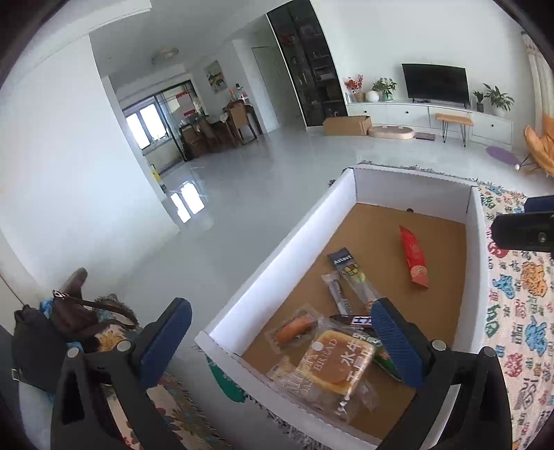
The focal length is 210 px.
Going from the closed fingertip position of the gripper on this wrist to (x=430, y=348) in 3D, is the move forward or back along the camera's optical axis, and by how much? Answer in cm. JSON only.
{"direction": "back", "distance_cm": 7.3}

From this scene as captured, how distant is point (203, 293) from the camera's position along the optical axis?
4.075ft

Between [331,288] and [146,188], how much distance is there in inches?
69.32

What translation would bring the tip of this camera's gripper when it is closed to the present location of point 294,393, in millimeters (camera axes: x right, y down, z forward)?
(17, 148, 72)

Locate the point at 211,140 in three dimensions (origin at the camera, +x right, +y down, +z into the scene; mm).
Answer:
(-1426, -2040, 3955)

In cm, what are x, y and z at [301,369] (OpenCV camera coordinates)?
(2.4, 14.9, 21.0)

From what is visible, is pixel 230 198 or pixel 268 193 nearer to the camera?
pixel 268 193

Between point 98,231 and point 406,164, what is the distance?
2.70m

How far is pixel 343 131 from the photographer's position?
2.49 m

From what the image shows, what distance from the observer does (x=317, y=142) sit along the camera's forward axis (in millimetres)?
2643

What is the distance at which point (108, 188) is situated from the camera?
1237 millimetres

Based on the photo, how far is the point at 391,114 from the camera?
2131mm

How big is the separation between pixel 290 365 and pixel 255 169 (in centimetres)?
250.9

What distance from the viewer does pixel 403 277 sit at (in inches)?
12.74

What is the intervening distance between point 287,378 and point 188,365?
3.035ft

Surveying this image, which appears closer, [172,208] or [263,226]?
[263,226]

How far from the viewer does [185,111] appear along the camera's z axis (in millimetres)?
4209

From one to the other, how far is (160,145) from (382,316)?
5.42 metres

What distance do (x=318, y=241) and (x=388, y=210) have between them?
0.669 feet

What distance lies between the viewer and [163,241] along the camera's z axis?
1.77 meters

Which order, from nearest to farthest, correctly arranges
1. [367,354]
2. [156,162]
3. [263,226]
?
[367,354], [263,226], [156,162]

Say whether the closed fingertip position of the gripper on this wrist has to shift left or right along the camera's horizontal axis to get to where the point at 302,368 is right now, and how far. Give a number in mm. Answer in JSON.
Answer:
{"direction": "right", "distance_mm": 25}

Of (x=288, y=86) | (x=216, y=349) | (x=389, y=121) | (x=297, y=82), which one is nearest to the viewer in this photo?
(x=216, y=349)

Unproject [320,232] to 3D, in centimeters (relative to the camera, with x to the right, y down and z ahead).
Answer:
(7.9, -1.1, 41.1)

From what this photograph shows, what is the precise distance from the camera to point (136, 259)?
1590 mm

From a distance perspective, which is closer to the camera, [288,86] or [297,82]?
[297,82]

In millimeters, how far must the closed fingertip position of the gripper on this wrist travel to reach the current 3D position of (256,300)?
190
